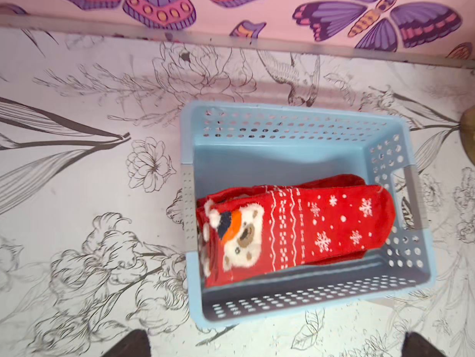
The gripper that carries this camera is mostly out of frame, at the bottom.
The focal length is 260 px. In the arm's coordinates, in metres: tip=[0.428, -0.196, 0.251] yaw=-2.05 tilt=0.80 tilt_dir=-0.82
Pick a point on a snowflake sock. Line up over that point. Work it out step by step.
Snowflake sock: at (282, 227)
Where the gripper would land: (213, 298)
Offset right in the image: about 0.062 m
Offset up in the image: about 0.070 m
Image right, in the arm's axes = (cos(yaw), sin(yaw)) = (cos(-2.05), sin(-2.05)) = (-0.461, -0.887)
Image up, in the arm's axes = (-sin(yaw), cos(yaw)) = (0.887, -0.461)
Move = offset right * image right + offset up * image up = 0.062 * (-0.461, -0.887) + 0.070 * (0.887, -0.461) = (0.034, -0.087) m
New position = tip + move = (0.428, -0.196) + (0.034, -0.087) = (0.462, -0.283) m
Length of the move = sqrt(0.034^2 + (-0.087)^2) = 0.093 m
Lined up already (within 0.02 m)? 0.093 >= 0.02, so no
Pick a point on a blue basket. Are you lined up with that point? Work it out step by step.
Blue basket: at (246, 144)
Where the gripper would land: (213, 298)
Offset right in the image: about 0.032 m
Offset up in the image: about 0.187 m
Image right, in the arm's axes = (cos(yaw), sin(yaw)) = (cos(-2.05), sin(-2.05)) = (-0.461, -0.887)
Image up, in the arm's axes = (-sin(yaw), cos(yaw)) = (0.887, -0.461)
Move = offset right * image right + offset up * image up = 0.032 * (-0.461, -0.887) + 0.187 * (0.887, -0.461) = (0.151, -0.115) m
New position = tip + move = (0.428, -0.196) + (0.151, -0.115) = (0.579, -0.311) m
Length of the move = sqrt(0.151^2 + (-0.115)^2) = 0.190 m
Lined up (within 0.02 m)? 0.190 >= 0.02, so no
